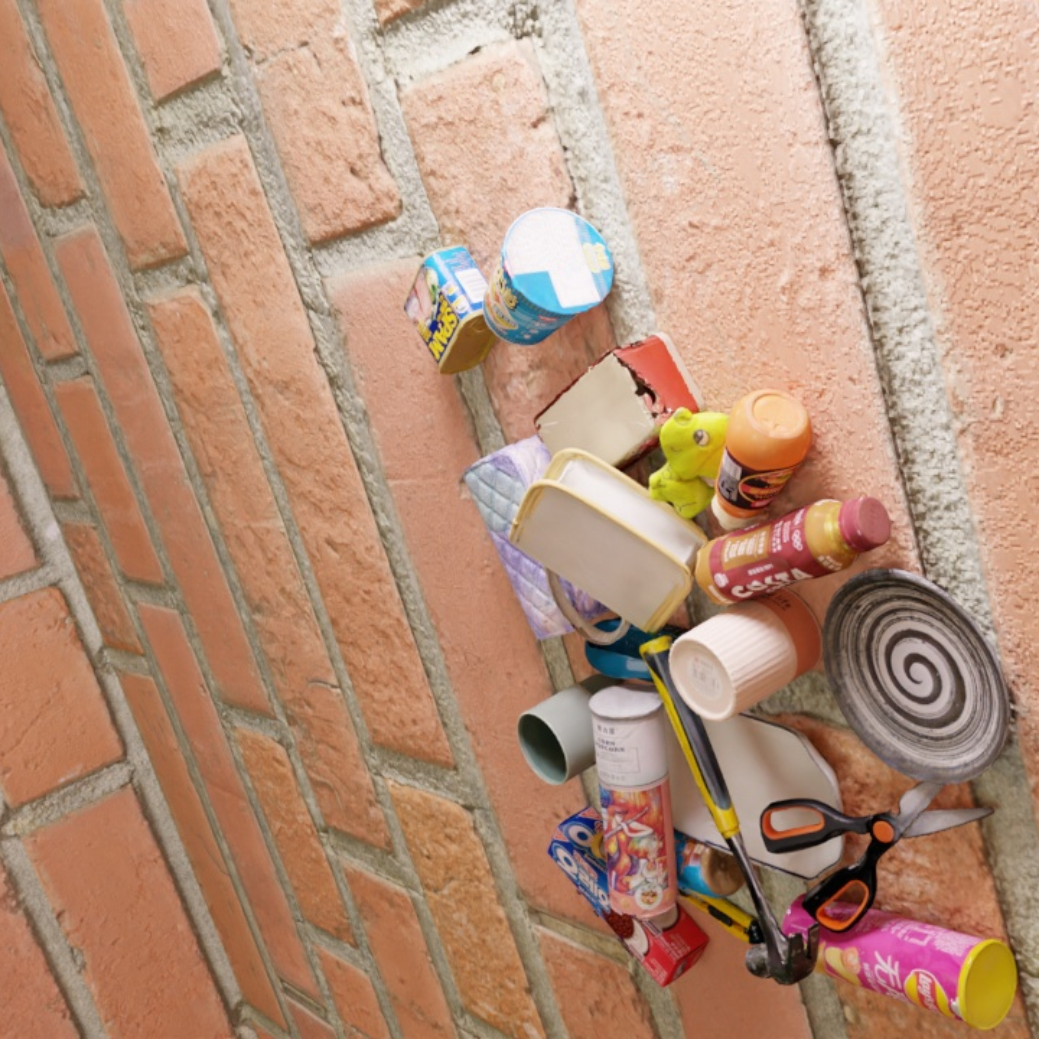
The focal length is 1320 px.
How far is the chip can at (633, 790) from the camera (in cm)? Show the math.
Edges: (626, 685), (645, 920)
True size across the line of sight ≈ 22.4 cm
Size in pixels = √((645 - 626)² + (920 - 685)²) = 236 px
Depth = focal length · true size / size in pixels = 1320 · 22.4 / 236 = 125.3 cm
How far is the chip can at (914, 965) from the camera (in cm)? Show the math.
Edges: (786, 912), (1014, 993)
True size across the line of sight ≈ 20.9 cm
Size in pixels = √((1014 - 786)² + (993 - 912)²) = 242 px
Depth = focal length · true size / size in pixels = 1320 · 20.9 / 242 = 114.0 cm
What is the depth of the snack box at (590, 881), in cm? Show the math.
Edges: (560, 823), (690, 968)
True size across the line of sight ≈ 21.6 cm
Size in pixels = √((690 - 560)² + (968 - 823)²) = 195 px
Depth = focal length · true size / size in pixels = 1320 · 21.6 / 195 = 146.2 cm
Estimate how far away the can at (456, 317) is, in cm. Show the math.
Edges: (424, 258), (483, 360)
True size across the line of sight ≈ 11.5 cm
Size in pixels = √((483 - 424)² + (360 - 258)²) = 118 px
Depth = focal length · true size / size in pixels = 1320 · 11.5 / 118 = 128.6 cm
